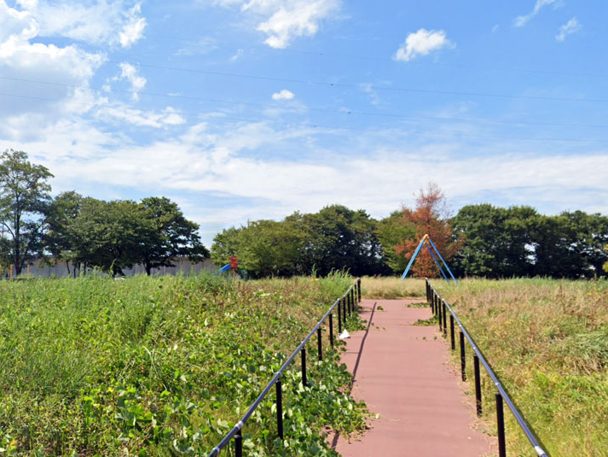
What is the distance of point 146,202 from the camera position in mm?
51984

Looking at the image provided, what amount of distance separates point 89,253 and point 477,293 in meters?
37.8

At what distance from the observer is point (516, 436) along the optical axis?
5227 mm

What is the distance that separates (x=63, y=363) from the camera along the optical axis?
558 centimetres

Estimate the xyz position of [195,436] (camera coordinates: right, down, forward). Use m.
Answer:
(-1.00, 1.91, 4.50)

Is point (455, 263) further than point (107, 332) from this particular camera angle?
Yes

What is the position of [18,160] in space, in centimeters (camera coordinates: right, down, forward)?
(-2466, -588, 4233)

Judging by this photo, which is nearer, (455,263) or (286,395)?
(286,395)

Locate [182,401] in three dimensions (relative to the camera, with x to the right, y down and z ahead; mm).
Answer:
(-1345, 1915, 5424)

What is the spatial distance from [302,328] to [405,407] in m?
3.74

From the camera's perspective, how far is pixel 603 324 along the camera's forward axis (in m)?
8.32

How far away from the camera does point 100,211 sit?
1790 inches

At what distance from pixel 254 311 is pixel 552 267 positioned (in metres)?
45.1

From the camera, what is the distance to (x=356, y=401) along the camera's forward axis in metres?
6.63

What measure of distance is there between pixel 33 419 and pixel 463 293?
1270 cm

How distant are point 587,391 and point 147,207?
49.2 meters

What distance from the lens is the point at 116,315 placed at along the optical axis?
7.73 meters

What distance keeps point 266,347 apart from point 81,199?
166 feet

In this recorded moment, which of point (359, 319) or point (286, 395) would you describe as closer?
point (286, 395)

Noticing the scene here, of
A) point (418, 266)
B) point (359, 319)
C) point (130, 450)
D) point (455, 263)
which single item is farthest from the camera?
point (455, 263)

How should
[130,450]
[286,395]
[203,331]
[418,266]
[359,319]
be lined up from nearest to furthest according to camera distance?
[130,450]
[286,395]
[203,331]
[359,319]
[418,266]

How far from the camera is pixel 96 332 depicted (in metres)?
7.21

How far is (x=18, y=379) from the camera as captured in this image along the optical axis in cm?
521
